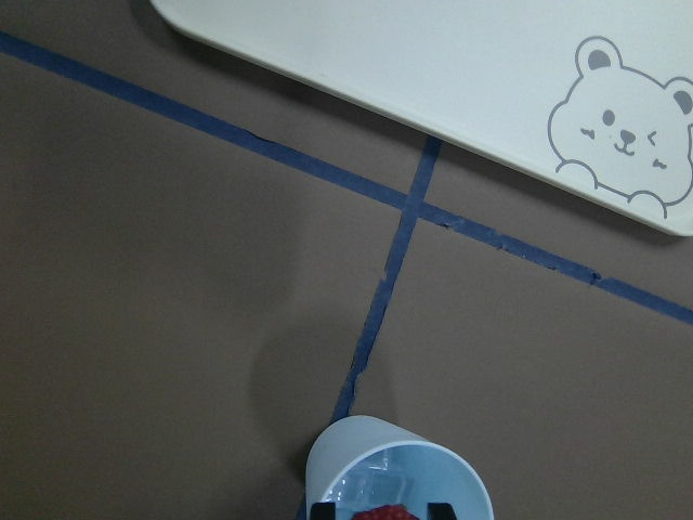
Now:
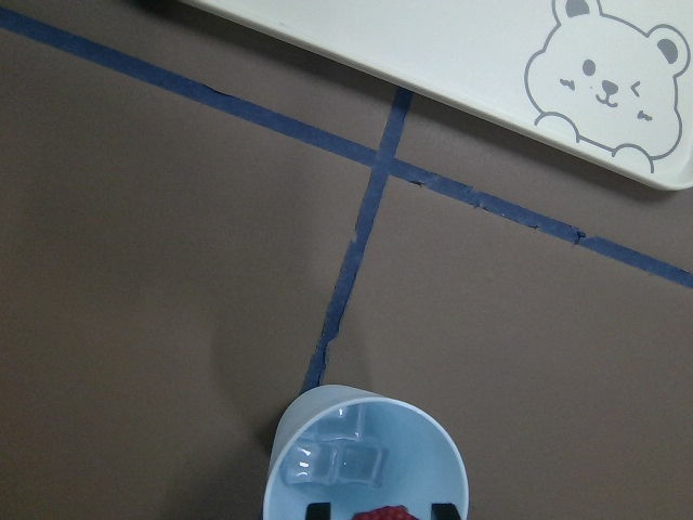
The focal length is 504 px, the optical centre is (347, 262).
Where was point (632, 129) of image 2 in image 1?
[648, 176]
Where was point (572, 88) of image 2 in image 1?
[592, 137]
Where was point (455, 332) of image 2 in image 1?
[476, 367]
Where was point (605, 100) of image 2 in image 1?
[623, 148]
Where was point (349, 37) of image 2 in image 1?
[384, 87]
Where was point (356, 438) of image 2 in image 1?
[382, 467]
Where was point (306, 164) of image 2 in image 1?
[341, 206]
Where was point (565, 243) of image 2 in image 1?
[582, 284]
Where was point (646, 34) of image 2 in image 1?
[664, 85]
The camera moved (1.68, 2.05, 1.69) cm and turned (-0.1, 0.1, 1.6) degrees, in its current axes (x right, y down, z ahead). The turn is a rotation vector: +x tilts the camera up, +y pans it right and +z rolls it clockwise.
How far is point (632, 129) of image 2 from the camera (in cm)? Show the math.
Same point in image 1: (648, 176)
Lens distortion: small
Corrected for the turn = (648, 176) rotated by (0.1, -0.1, -1.6) degrees = (644, 167)
Parallax in y = 167 - 129 = 38 px
Pixels from centre = 167 - 262 = -95 px
Depth = (focal length * move down - pixels from centre * move ahead) / parallax = (504 * 2.05 - (-95) * 1.69) / 38 = (1033.2 - (-160.55)) / 38 = 1193.75 / 38 = 31.4 cm
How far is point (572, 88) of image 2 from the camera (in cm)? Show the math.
Same point in image 1: (592, 137)
Lens distortion: small
Corrected for the turn = (592, 137) rotated by (0.1, -0.1, -1.6) degrees = (587, 129)
Parallax in y = 129 - 88 = 41 px
Pixels from centre = 129 - 262 = -133 px
Depth = (focal length * move down - pixels from centre * move ahead) / parallax = (504 * 2.05 - (-133) * 1.69) / 41 = (1033.2 - (-224.77)) / 41 = 1257.97 / 41 = 30.7 cm
